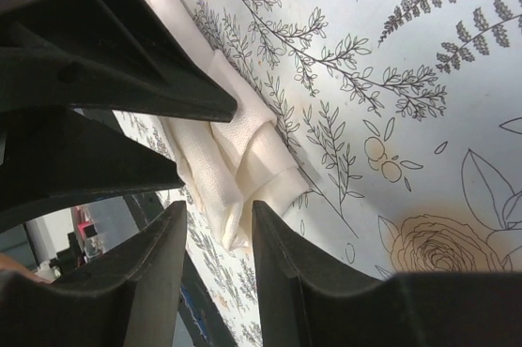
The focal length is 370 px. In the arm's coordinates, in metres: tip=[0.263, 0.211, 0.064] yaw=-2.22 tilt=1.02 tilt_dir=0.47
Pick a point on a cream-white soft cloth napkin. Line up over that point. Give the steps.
Cream-white soft cloth napkin: pixel (235, 163)
Where the gripper would land: (311, 173)
Offset right in the image ~ -0.029 m
Offset up in the image ~ 0.000 m
Image right, in the arm's axes = (cos(yaw), sin(yaw)) = (cos(-2.22), sin(-2.22)) = (-0.605, -0.797)
Image up, in the arm's axes = (-sin(yaw), cos(yaw)) = (0.797, -0.605)
Move = offset right * image right + offset up * image up = -0.029 * (-0.605, -0.797) + 0.000 * (0.797, -0.605) = (0.018, 0.023) m
Target = tip + move = (0.263, 0.211) + (0.018, 0.023) = (0.281, 0.234) m
Distance to move = sqrt(0.018**2 + 0.023**2) = 0.029 m
Lined up before moving (within 0.02 m)? 0.029 >= 0.02, so no
